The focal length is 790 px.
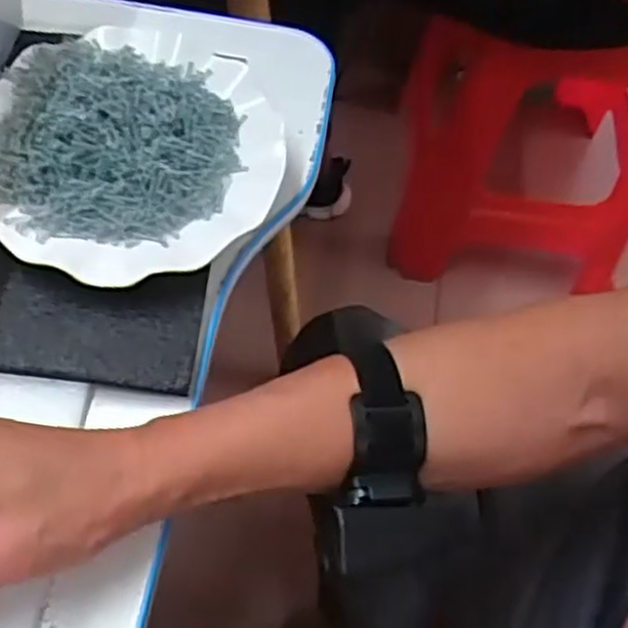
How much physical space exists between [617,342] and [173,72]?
312mm

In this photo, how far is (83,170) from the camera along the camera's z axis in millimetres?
451

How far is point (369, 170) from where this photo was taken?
1359 millimetres

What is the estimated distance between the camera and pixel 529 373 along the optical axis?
0.40m

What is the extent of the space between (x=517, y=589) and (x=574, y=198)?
3.309 ft

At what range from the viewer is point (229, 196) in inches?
18.33

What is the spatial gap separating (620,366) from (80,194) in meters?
0.30

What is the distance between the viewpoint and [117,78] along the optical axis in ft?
1.57

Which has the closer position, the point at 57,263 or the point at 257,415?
the point at 257,415

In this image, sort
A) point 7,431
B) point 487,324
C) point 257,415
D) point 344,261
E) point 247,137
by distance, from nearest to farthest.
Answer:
point 7,431, point 257,415, point 487,324, point 247,137, point 344,261

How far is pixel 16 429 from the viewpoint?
0.34 m

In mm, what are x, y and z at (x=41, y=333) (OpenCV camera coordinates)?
(-146, 10, 423)

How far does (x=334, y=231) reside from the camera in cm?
131.8

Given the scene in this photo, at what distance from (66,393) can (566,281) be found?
1.01 metres

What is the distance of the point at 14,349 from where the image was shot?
1.364 feet

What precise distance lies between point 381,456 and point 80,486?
0.14 meters

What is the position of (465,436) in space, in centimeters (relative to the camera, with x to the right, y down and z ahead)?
(7.6, 6.1, 40.1)

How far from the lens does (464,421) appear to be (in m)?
0.40

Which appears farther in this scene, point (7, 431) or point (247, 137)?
point (247, 137)

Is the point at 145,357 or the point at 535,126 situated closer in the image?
the point at 145,357

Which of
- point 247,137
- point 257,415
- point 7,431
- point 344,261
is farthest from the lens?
point 344,261

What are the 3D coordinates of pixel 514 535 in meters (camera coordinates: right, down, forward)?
(0.141, 0.155, 0.571)

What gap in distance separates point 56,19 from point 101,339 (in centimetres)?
26.9
